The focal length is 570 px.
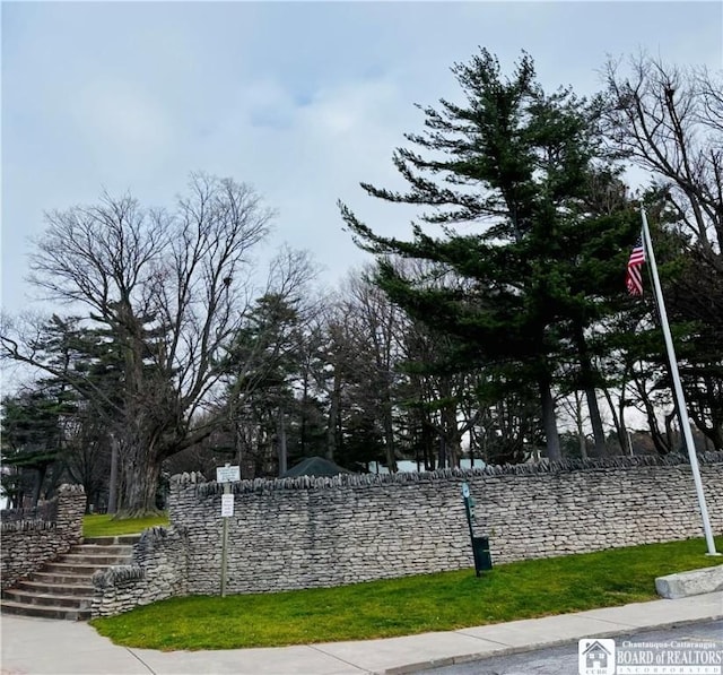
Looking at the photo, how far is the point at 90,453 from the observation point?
4003 centimetres

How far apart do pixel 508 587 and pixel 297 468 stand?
11.4m

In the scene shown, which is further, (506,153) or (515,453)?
(515,453)

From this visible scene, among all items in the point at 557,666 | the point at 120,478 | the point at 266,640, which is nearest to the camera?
the point at 557,666

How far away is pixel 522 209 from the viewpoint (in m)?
16.8

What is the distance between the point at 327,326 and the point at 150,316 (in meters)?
8.57

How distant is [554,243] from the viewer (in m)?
15.0

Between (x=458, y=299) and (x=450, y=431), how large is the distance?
8.85 metres

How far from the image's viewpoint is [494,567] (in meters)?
11.9

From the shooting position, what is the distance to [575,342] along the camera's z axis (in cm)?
1566

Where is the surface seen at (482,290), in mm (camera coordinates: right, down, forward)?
(3603, -1408, 16984)

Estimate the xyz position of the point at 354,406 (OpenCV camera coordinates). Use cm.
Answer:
(-39, 366, 3038)

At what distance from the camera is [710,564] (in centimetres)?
1002

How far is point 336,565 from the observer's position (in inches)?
481

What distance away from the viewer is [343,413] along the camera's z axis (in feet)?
110

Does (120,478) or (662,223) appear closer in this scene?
(662,223)

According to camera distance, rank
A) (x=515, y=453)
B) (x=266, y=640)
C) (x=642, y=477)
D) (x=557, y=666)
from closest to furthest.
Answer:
(x=557, y=666) < (x=266, y=640) < (x=642, y=477) < (x=515, y=453)

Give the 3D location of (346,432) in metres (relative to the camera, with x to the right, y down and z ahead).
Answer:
(-0.90, 5.57, 33.62)

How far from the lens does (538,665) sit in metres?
5.83

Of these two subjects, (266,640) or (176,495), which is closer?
(266,640)

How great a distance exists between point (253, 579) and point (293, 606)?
2.68 m

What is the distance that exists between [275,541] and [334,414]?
19185 mm

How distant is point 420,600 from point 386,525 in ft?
10.4
